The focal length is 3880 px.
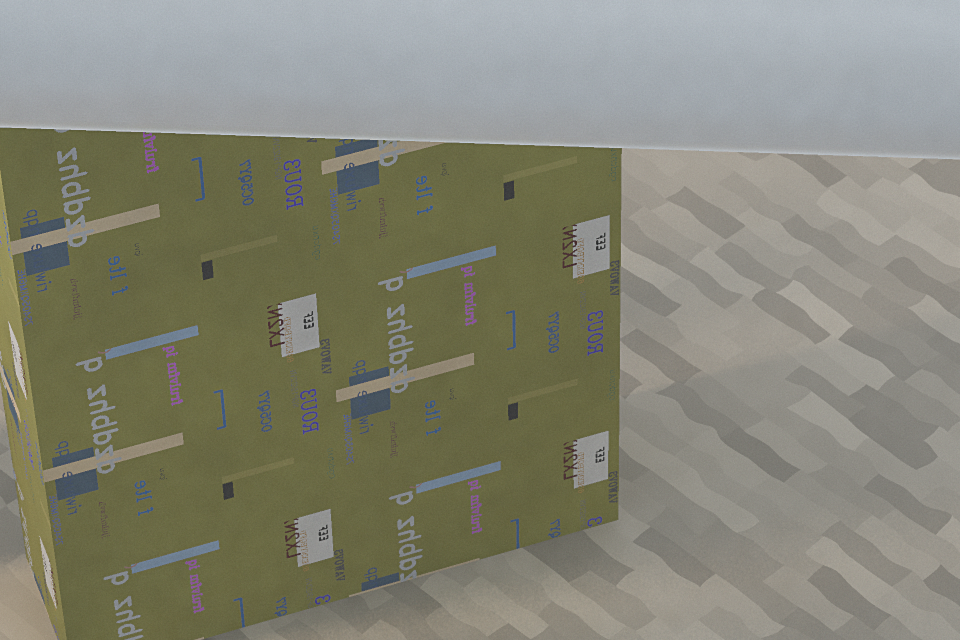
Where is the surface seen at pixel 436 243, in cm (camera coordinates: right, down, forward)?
(-1.4, -2.5, 127.1)

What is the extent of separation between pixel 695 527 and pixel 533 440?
8.0 centimetres

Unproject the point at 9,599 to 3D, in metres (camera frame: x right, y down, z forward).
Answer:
(-0.167, 0.099, 1.376)

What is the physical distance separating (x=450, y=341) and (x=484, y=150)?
8.3 centimetres

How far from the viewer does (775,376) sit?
144.9cm

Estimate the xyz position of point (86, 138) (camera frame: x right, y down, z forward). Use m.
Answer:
(-0.120, -0.056, 1.187)

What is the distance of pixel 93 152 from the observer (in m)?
1.192

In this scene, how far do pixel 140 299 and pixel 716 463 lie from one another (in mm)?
270

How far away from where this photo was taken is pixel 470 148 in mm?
1248

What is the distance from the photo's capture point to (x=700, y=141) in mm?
1062

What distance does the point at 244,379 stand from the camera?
1281 millimetres

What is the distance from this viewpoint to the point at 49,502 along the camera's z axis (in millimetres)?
1287

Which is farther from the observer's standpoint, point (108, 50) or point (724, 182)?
point (724, 182)

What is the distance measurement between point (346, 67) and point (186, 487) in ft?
1.003

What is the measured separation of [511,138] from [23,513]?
1.193 ft

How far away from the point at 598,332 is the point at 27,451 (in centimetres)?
19.8

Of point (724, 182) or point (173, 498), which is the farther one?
point (724, 182)

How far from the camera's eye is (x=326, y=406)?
1.304 m

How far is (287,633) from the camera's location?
53.64 inches

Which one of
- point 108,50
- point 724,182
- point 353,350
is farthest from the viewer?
point 724,182

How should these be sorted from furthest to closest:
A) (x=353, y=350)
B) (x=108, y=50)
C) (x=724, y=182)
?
1. (x=724, y=182)
2. (x=353, y=350)
3. (x=108, y=50)

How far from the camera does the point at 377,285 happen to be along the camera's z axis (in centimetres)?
127.4

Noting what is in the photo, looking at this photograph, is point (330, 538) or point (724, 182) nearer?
point (330, 538)
